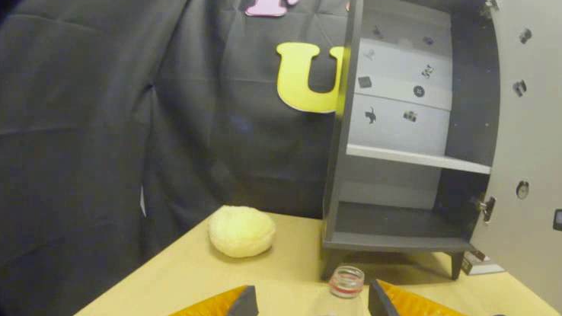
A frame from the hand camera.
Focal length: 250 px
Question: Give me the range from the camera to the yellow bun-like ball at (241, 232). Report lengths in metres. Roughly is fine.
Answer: 0.57 m, roughly.

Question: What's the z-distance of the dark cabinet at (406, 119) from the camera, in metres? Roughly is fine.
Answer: It's about 0.70 m away.

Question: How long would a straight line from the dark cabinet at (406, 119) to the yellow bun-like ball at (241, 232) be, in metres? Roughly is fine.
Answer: Roughly 0.63 m.

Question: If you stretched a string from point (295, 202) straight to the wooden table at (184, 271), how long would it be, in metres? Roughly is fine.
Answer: That's roughly 0.53 m.

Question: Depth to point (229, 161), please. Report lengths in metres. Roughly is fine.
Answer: Point (229, 161) sits about 0.94 m away.

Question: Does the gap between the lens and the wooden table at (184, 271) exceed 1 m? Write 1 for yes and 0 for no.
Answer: 0

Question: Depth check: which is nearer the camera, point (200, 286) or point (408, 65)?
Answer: That's point (200, 286).

